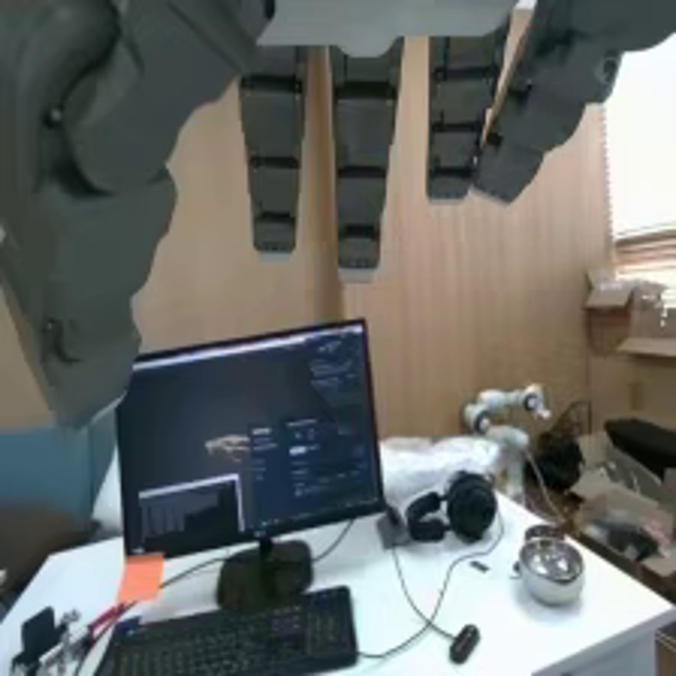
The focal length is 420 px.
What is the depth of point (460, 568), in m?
0.860
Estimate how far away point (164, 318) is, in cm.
239.5
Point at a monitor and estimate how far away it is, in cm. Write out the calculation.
Location: (251, 439)
Opposite edges: (121, 462), (371, 419)
Apparent size = sqrt((371 - 121)^2 + (462 - 419)^2) = 254 px
True size ≈ 53.2 cm
Depth = focal length * true size / apparent size = 420 * 53.2 / 254 = 88.0 cm
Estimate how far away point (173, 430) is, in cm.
87.2
